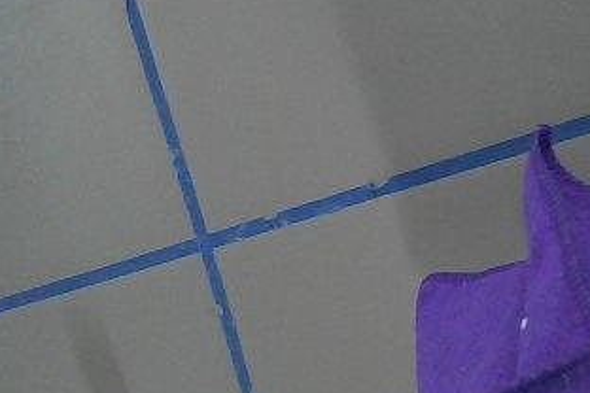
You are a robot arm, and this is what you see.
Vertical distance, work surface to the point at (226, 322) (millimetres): 0
